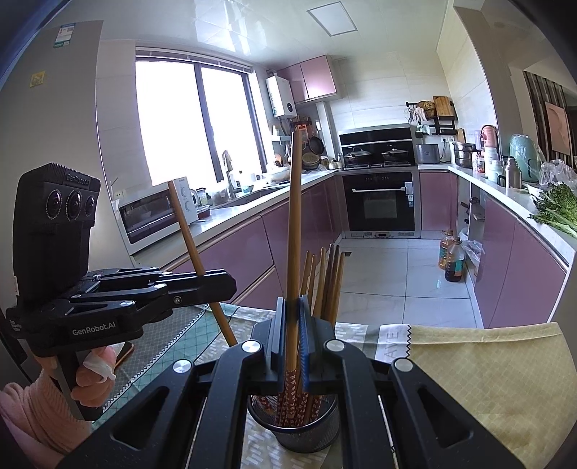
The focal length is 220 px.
1. From the camera, how far is the surface at 145,185 in centimetres? Use a full sentence.
Along the camera's viewing axis, the surface at 145,185 is 109 cm out.
2. From the camera, how far is the surface at 164,237 in centimetres? Use a full sentence.
Along the camera's viewing axis, the surface at 164,237 is 94 cm out.
3. From the camera, how far is the surface at 398,192 in centimetres? Use a full sentence.
Along the camera's viewing axis, the surface at 398,192 is 203 cm out.
4. From the camera, how far is the surface at 402,224 in centimetres? Use a full sentence.
Along the camera's viewing axis, the surface at 402,224 is 216 cm out.
5. From the camera, how far is the surface at 137,245 in centimetres? Use a full sentence.
Along the camera's viewing axis, the surface at 137,245 is 78 cm out.
6. From the camera, how far is the surface at 350,188 in centimetres? Use a full sentence.
Along the camera's viewing axis, the surface at 350,188 is 226 cm out.
7. So how far away from us is the surface at 193,284 in this picture in centimetres? Use a full sentence.
The distance between the lens and the surface at 193,284 is 13 cm.
